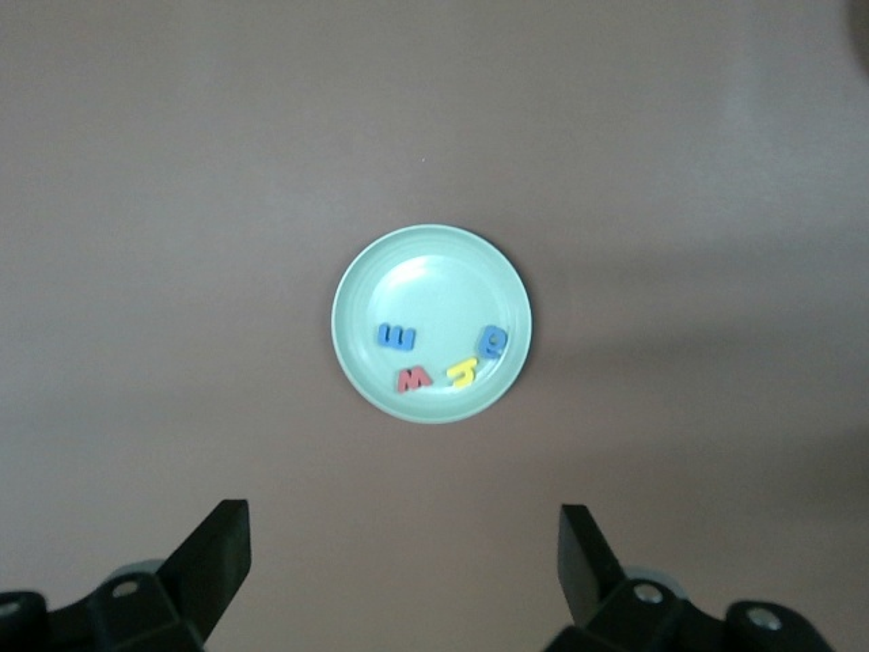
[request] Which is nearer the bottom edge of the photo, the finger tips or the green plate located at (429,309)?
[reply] the finger tips
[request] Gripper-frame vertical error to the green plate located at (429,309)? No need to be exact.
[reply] up: 2 in
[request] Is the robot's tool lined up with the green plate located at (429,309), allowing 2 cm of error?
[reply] no
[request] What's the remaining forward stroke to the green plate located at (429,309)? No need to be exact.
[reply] roughly 15 in
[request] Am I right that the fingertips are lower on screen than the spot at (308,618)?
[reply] no
